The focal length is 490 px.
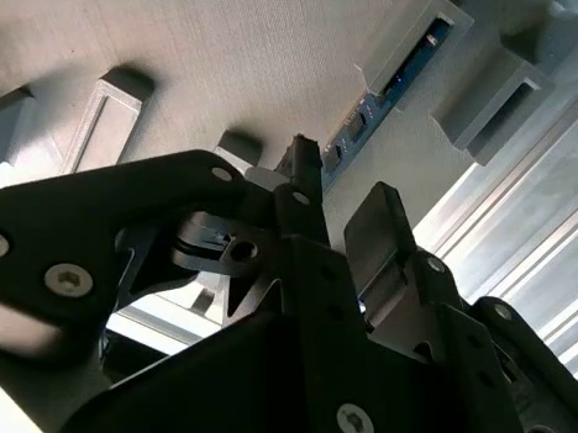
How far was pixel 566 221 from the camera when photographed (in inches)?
8.30

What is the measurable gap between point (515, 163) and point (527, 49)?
0.05 m

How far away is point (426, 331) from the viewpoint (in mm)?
100

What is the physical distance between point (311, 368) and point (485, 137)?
4.88 inches

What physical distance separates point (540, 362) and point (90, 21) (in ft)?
0.58

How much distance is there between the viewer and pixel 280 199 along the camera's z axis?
4.66 inches

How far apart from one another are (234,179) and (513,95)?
10.1 cm

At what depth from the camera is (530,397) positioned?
100 mm

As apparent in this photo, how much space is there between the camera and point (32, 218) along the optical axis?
80 millimetres

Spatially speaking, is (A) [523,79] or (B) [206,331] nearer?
(A) [523,79]

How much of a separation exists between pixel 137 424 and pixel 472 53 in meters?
0.16

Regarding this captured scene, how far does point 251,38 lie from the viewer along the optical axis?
0.17 metres

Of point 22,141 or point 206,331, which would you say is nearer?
point 22,141

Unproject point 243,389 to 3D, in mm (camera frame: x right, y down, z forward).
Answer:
(-7, 25, 71)

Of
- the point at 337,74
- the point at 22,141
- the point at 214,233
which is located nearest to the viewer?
the point at 214,233

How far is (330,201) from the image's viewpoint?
0.679ft

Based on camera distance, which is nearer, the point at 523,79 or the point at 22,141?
the point at 523,79

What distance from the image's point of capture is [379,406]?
0.07 metres

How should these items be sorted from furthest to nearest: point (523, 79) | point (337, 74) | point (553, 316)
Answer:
point (553, 316)
point (337, 74)
point (523, 79)

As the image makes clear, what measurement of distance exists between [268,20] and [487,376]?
13.6cm

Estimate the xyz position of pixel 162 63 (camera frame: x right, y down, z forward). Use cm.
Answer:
(-4.6, -5.6, 18.1)

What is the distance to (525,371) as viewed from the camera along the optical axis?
0.10m

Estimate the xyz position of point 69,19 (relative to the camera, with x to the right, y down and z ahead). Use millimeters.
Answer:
(-77, -70, 174)
